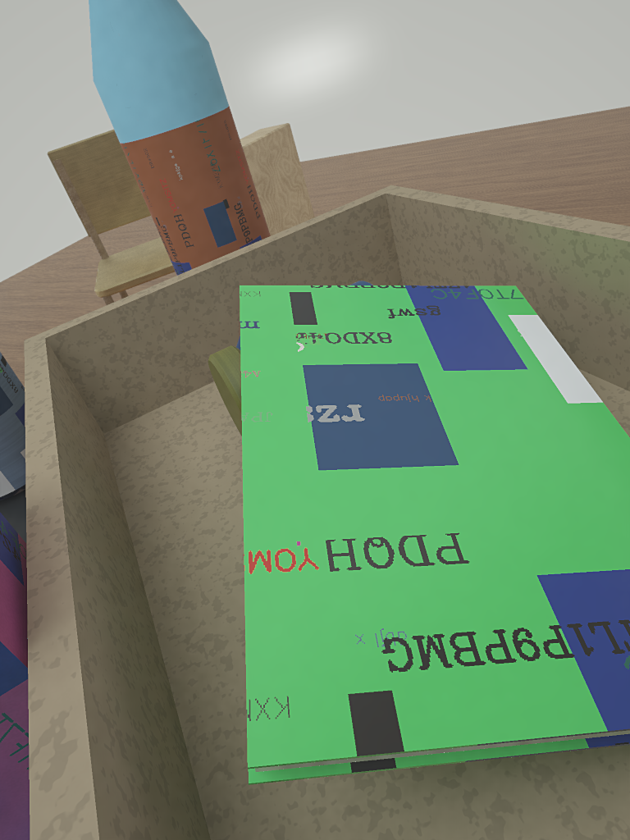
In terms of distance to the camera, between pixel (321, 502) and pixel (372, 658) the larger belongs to pixel (321, 502).
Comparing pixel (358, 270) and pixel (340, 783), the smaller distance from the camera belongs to pixel (340, 783).
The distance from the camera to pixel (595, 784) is 14.5cm.
